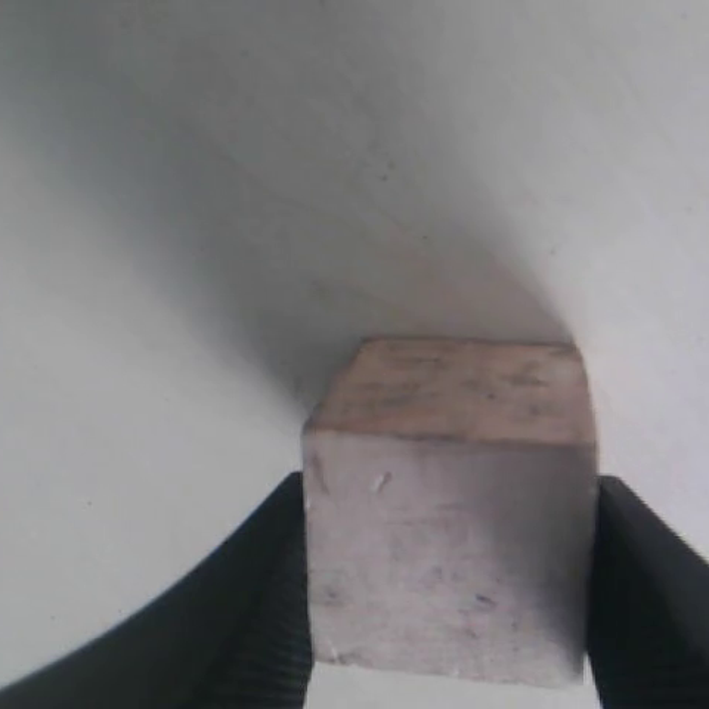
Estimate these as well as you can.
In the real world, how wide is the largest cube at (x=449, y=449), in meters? 0.038
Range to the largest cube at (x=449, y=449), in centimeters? 9.4
